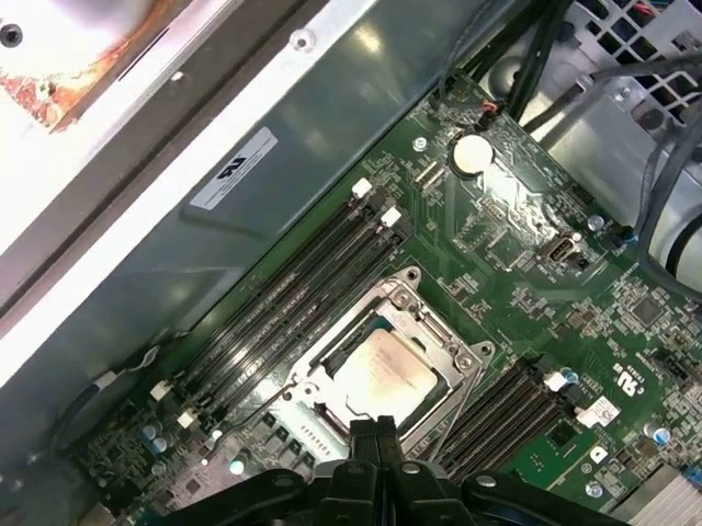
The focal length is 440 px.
Tell me the depth offset from point (66, 296) to the cpu at (378, 374). Answer in centimetres.
Answer: 13.6 cm
Estimate the camera's range to point (229, 464). Answer in centimetres.
Answer: 23.0 cm
Please compute the straight-line distance between the cpu at (378, 374) and point (299, 457). Answer in centimetres.
Answer: 6.4 cm
How far does point (686, 34) lie from the point of view of this shot? Answer in centimetres.
Answer: 19.1 cm
